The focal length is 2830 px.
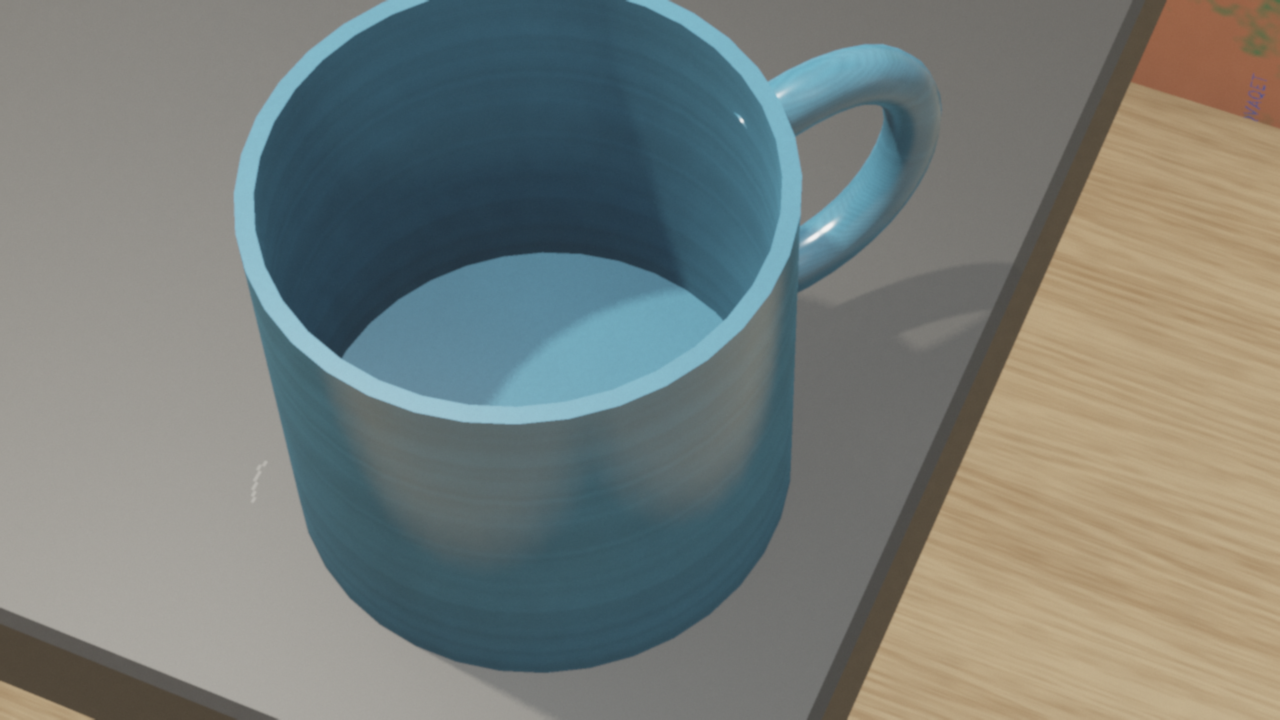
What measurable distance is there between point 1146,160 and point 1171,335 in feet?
0.357

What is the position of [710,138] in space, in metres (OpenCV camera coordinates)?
(0.012, -0.037, 0.469)

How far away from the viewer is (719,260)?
1.623 feet

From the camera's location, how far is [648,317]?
1.672 feet

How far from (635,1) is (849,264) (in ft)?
0.282

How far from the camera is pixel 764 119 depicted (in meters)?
0.443

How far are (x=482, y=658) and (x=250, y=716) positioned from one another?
4.0cm

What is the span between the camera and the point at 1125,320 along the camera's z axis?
1398 millimetres

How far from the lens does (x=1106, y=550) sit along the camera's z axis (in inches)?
52.19

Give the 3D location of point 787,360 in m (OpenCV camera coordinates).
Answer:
(0.023, 0.000, 0.451)

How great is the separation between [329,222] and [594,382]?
0.188 ft

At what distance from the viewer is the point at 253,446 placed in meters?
0.501

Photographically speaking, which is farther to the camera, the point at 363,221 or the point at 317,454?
the point at 363,221

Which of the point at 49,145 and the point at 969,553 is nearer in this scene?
the point at 49,145

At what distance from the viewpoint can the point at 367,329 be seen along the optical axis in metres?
0.510

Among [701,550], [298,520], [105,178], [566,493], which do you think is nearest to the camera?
[566,493]

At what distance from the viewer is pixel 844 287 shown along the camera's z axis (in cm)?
51.7
